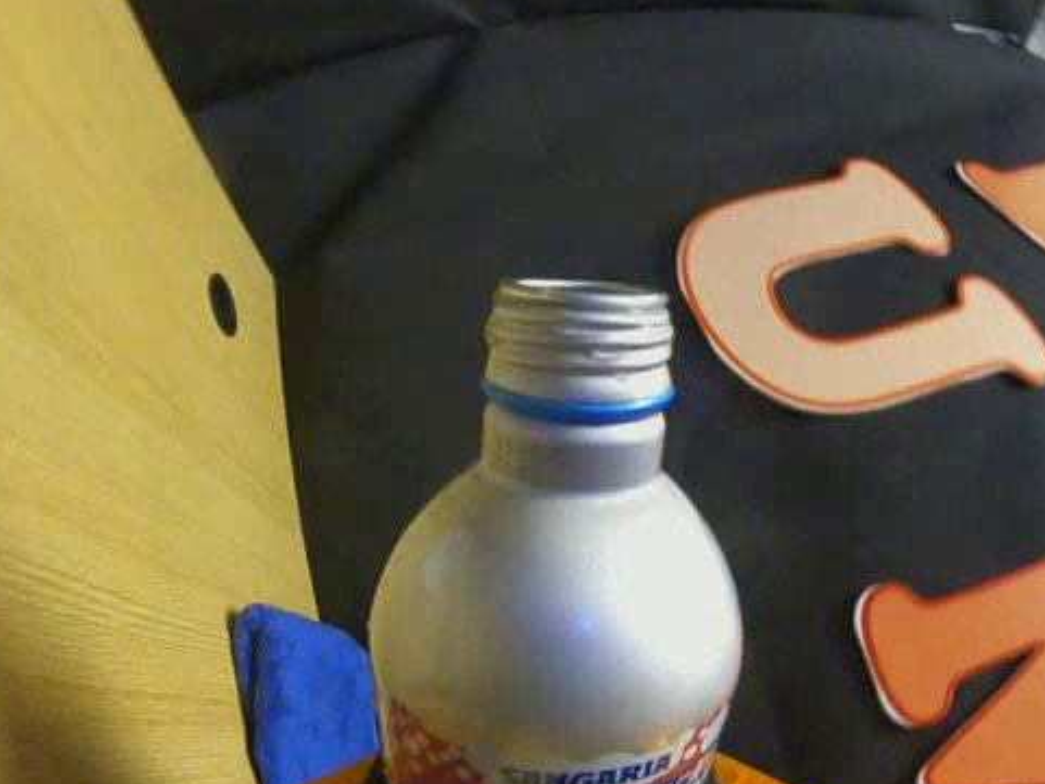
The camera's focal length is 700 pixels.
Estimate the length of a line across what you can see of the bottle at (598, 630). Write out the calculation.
Physical size ≈ 5.5 cm
Edges: (372, 664), (740, 610)
Size in the image = √((740 − 372)² + (664 − 610)²) = 372 px
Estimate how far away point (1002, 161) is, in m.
0.599
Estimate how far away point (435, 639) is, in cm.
9.1
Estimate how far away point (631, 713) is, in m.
0.087
